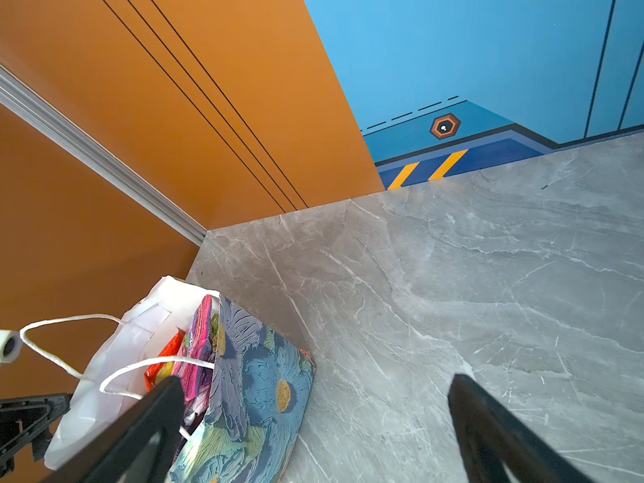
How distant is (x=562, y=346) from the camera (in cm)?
33.3

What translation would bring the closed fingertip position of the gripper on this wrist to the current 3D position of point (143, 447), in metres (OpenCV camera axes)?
(-0.045, 0.005, -0.021)

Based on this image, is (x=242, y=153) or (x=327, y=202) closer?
(x=242, y=153)

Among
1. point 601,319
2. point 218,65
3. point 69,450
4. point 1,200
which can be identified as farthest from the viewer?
point 1,200

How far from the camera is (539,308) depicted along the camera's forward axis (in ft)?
1.187

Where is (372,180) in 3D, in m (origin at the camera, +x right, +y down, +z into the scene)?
(0.106, -0.124, 0.584)

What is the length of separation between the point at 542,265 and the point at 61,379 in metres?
0.911

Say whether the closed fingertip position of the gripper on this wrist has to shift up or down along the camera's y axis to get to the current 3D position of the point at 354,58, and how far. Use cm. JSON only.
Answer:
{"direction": "up", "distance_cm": 30.3}

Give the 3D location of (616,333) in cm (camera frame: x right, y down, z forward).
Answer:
(33.0, 9.7, 31.7)

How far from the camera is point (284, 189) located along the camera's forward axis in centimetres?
66.0

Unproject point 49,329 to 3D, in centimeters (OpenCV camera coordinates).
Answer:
(-57.3, 17.2, 55.8)

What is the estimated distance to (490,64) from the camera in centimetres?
37.5

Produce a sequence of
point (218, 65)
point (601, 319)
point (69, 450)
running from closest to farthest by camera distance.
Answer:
point (69, 450) < point (601, 319) < point (218, 65)

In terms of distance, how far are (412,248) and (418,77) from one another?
0.259 meters

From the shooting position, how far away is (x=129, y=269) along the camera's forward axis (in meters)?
0.698

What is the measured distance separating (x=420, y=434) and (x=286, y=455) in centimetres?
17.9

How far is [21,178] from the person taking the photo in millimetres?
542

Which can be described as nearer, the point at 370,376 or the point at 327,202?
the point at 370,376

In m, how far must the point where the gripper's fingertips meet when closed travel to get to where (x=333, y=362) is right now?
0.387

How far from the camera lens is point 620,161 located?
407mm

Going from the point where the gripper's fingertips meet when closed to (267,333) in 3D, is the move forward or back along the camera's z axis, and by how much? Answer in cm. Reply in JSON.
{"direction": "forward", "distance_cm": 26.3}

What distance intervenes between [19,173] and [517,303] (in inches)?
36.53

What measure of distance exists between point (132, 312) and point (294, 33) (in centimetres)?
41.7

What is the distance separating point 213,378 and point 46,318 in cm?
57.5

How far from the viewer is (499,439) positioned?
0.072m

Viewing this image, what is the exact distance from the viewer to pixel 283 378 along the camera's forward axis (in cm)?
36.8

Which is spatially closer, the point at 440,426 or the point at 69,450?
the point at 69,450
